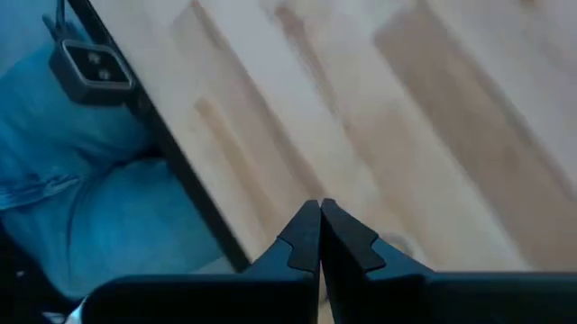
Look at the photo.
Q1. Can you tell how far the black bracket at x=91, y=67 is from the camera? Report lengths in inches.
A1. ~9.4 inches

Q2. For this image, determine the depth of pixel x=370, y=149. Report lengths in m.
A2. ~0.209 metres

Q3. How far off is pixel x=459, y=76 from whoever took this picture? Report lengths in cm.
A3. ~18.4 centimetres

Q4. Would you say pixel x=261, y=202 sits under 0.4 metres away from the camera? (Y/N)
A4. Y

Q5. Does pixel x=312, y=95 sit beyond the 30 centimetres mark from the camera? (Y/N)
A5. N

